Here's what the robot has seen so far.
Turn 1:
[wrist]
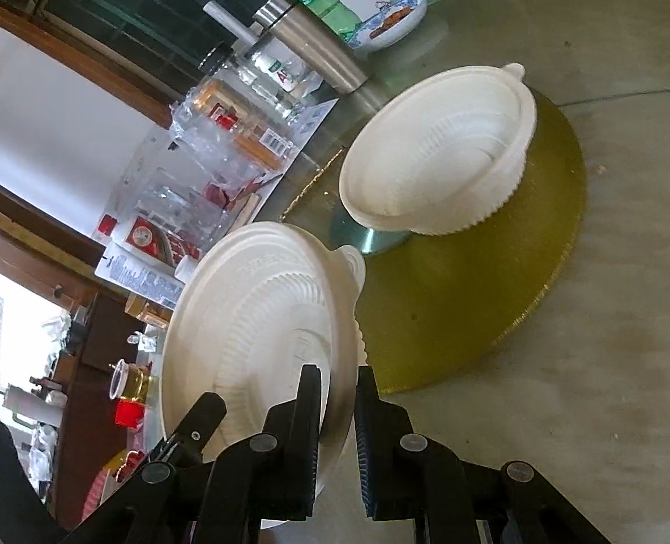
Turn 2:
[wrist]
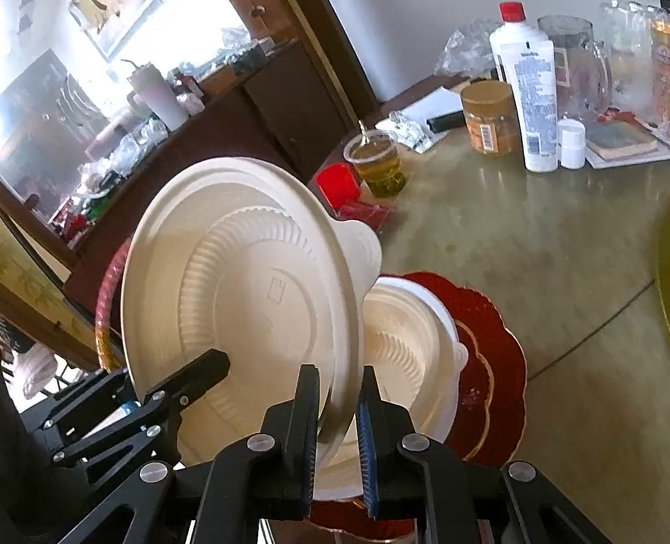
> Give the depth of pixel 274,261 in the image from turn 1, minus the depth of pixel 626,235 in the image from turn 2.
-3.4 inches.
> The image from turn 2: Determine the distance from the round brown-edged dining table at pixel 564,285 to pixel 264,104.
Approximately 46.4 inches.
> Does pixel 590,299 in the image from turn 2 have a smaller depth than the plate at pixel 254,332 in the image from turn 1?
No.
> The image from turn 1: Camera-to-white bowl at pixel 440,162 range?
Approximately 9.9 inches.
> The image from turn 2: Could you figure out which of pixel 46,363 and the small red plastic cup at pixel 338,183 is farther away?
Pixel 46,363.
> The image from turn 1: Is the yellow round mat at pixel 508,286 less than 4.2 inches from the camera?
No.
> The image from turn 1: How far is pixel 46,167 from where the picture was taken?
Approximately 51.6 inches.
